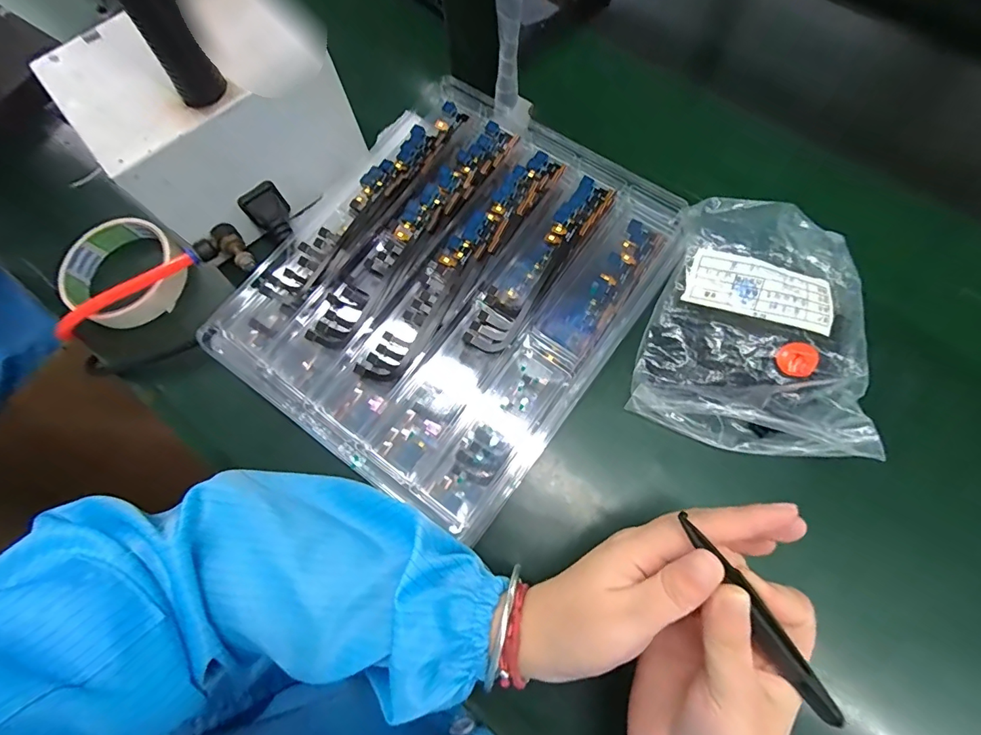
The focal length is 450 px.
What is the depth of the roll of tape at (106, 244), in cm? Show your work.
Endpoints: (57, 276), (187, 276)
Real span: about 10.2 cm
Span in pixels = 187 - 57 = 130 px
Distance = focal length * real span / span in pixels = 450 * 10.2 / 130 = 35.3 cm
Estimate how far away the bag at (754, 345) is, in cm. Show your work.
Endpoints: (754, 200), (754, 454)
Real span: about 16.9 cm
Span in pixels = 454 - 200 = 254 px
Distance = focal length * real span / span in pixels = 450 * 16.9 / 254 = 29.9 cm
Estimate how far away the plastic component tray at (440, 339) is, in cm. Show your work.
Endpoints: (564, 136), (329, 453)
Real span: about 27.3 cm
Span in pixels = sqrt((564 - 329)^2 + (453 - 136)^2) = 395 px
Distance = focal length * real span / span in pixels = 450 * 27.3 / 395 = 31.1 cm
